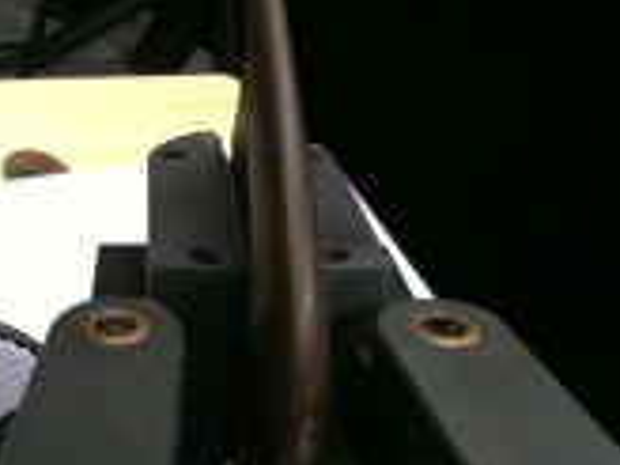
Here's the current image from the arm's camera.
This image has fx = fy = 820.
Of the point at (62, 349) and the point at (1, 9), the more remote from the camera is the point at (1, 9).
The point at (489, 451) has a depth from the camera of 6.5 cm.
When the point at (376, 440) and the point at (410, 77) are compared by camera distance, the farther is the point at (410, 77).
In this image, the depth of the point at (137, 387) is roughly 6.8 cm.
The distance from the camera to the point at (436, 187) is 134.5 cm.
